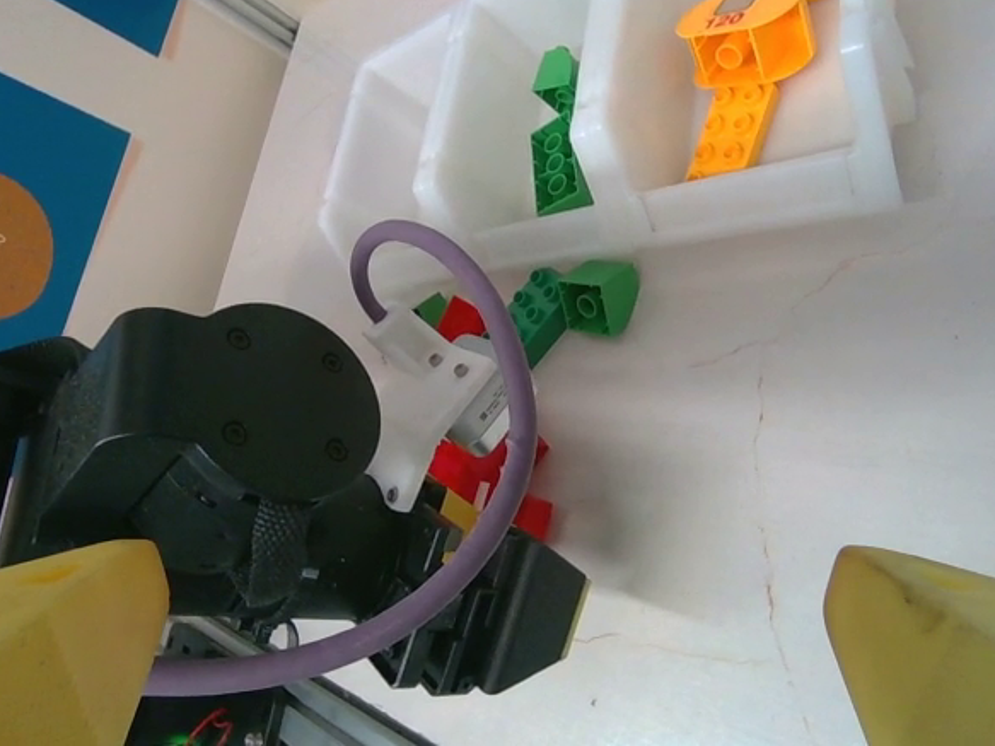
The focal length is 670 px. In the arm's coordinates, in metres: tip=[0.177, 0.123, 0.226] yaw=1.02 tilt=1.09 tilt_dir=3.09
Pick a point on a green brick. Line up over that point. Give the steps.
Green brick: at (536, 311)
Spot straight below the gripper: (907, 617)
Offset right in the picture ≈ -0.147 m
Offset up in the picture ≈ 0.162 m
Picture right, in the arm's axes = (cos(yaw), sin(yaw)) = (cos(1.02), sin(1.02)) = (0.523, 0.852)
Picture up, in the arm's axes = (-sin(yaw), cos(yaw)) = (-0.852, 0.523)
Move = offset right * picture right + offset up * picture up = -0.147 * (0.523, 0.852) + 0.162 * (-0.852, 0.523) = (-0.215, -0.041) m
Goal = tip + move = (0.177, 0.123) + (-0.215, -0.041) = (-0.038, 0.082) m
Distance to move = sqrt((-0.215)^2 + (-0.041)^2) = 0.219 m
Lined up before moving (within 0.02 m)? 0.219 >= 0.02, so no
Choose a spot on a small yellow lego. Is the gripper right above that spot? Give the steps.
Small yellow lego: at (750, 36)
Spot straight below the gripper: (907, 617)
Offset right in the picture ≈ 0.001 m
Offset up in the picture ≈ 0.249 m
Picture right, in the arm's axes = (cos(yaw), sin(yaw)) = (cos(1.02), sin(1.02)) = (0.523, 0.852)
Picture up, in the arm's axes = (-sin(yaw), cos(yaw)) = (-0.852, 0.523)
Move = offset right * picture right + offset up * picture up = 0.001 * (0.523, 0.852) + 0.249 * (-0.852, 0.523) = (-0.212, 0.131) m
Goal = tip + move = (0.177, 0.123) + (-0.212, 0.131) = (-0.035, 0.254) m
Distance to move = sqrt((-0.212)^2 + 0.131^2) = 0.249 m
Lined up (within 0.02 m)? 0.249 >= 0.02, so no
